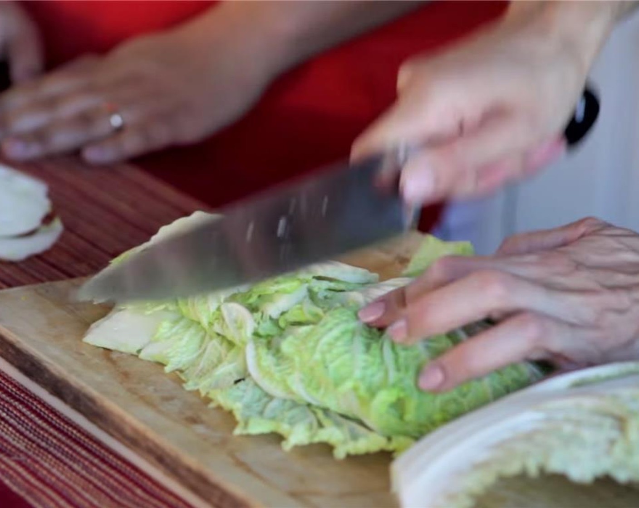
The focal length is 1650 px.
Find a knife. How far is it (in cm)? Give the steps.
Pixel: (280, 229)
Edges: (81, 298), (595, 118)
Span in the image = sqrt((595 - 81)**2 + (298 - 118)**2) = 545 px
True span ~ 31.0 cm
Depth = focal length * true span / span in the image = 1650 * 31.0 / 545 = 93.9 cm
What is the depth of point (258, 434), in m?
0.89
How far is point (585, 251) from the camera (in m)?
0.96
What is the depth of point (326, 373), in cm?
89.3
